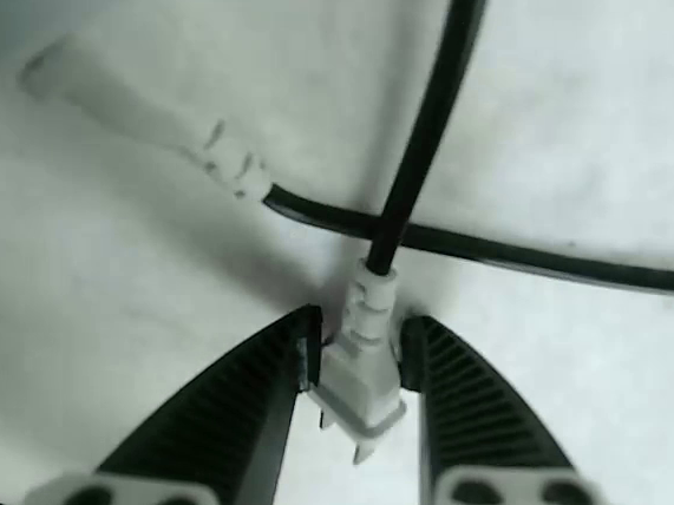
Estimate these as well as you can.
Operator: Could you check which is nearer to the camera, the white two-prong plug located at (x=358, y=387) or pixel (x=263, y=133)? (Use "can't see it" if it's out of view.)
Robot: pixel (x=263, y=133)
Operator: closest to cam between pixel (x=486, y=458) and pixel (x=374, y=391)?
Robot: pixel (x=486, y=458)
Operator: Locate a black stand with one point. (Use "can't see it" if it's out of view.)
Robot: can't see it
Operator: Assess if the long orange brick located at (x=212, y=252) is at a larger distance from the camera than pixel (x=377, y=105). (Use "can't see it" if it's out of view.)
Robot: can't see it
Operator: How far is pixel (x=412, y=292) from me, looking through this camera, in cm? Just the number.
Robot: 11.4
